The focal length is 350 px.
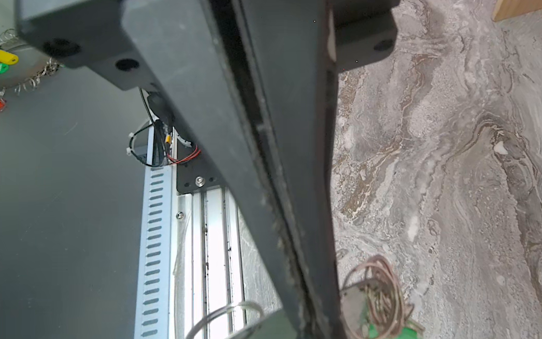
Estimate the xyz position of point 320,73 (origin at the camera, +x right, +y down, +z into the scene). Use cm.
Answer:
(1.1, -2.0, 7.6)

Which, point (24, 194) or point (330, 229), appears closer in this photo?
point (330, 229)

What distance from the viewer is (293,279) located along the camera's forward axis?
3.17 inches

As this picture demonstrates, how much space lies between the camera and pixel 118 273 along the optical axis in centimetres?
49.0

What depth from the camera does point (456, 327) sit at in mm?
386

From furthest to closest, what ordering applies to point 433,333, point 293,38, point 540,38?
point 540,38 → point 433,333 → point 293,38

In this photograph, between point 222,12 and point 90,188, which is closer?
point 222,12

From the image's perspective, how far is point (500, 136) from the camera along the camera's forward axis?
1.558 feet

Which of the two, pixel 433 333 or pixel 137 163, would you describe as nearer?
pixel 433 333

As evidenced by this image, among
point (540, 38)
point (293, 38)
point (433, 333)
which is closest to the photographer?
point (293, 38)

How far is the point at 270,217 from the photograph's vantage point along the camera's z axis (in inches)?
3.11

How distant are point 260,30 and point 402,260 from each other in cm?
41.4

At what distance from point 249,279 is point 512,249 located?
1.086ft

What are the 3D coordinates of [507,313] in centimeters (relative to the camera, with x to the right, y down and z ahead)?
(27.3, 15.5, 38.0)

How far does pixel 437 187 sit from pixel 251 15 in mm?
455

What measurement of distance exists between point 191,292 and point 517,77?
575 mm

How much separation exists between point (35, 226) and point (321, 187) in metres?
0.573

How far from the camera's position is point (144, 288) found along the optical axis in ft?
1.557

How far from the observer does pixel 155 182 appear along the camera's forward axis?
0.542 m

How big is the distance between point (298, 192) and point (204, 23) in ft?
0.131

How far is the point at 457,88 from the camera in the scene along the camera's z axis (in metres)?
0.524

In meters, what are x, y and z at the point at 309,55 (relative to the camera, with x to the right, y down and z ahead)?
(0.009, -0.024, 0.074)

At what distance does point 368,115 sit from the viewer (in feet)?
1.740
